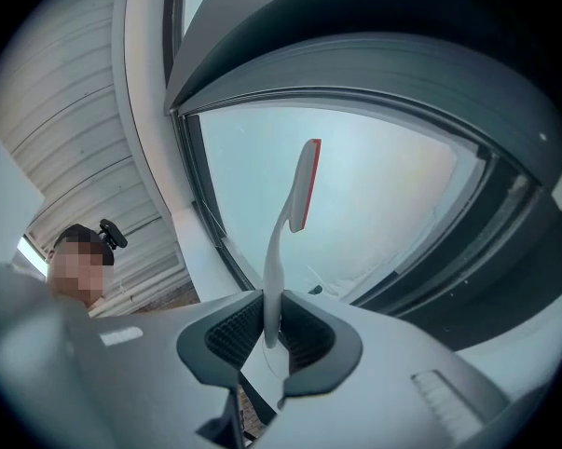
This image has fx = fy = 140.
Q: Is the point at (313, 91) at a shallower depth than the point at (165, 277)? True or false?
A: true
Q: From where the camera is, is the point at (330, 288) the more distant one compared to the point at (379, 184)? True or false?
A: true
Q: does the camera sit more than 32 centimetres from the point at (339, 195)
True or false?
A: false
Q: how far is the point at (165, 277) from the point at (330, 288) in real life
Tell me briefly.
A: It's about 190.8 centimetres.
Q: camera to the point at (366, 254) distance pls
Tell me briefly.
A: Roughly 16.8 centimetres from the viewpoint.
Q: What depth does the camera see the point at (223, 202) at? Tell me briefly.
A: Maybe 65.9 centimetres.
